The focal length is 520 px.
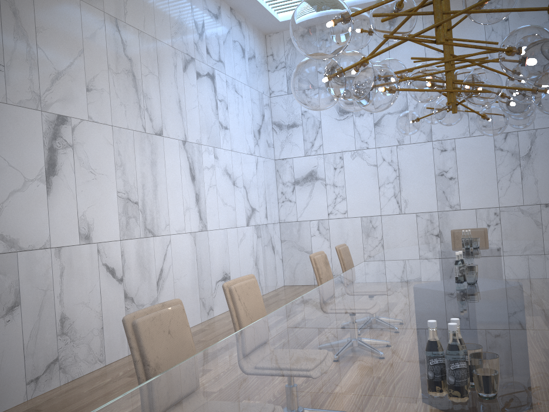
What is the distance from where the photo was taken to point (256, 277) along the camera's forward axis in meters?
9.03

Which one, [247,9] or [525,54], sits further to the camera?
[247,9]

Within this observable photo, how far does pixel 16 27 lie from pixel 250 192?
5050mm

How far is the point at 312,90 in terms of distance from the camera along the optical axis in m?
2.59

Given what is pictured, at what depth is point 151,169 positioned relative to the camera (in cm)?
629

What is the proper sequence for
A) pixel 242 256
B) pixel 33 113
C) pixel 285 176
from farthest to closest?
pixel 285 176
pixel 242 256
pixel 33 113

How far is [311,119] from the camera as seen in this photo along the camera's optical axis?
10.1m

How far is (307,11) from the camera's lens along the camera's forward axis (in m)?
2.22

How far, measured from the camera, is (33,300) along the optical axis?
447 cm

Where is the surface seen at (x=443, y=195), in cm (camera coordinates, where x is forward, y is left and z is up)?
(921, -299, 19)

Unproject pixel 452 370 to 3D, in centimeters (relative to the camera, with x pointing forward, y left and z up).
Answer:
(143, -49, -45)

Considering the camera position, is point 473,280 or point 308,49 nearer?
point 308,49

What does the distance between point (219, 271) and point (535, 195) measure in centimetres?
538

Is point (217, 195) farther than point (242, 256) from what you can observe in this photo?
No

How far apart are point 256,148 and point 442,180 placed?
11.0 ft

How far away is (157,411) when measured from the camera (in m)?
1.54

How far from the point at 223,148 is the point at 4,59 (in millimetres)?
4085

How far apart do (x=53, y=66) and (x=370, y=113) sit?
20.1ft

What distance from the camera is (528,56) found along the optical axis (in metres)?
2.68

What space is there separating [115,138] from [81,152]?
59 centimetres

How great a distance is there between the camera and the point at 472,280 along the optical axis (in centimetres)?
344

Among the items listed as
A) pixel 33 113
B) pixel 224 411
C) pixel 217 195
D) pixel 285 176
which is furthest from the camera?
pixel 285 176

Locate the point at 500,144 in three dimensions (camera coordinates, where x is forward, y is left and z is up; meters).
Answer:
(8.88, -3.83, 1.05)
